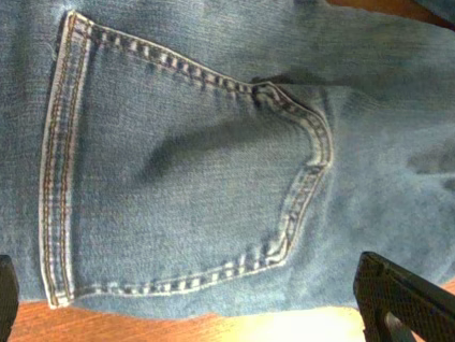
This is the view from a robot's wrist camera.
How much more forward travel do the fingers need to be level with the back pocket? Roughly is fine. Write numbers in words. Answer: Eighty-two millimetres
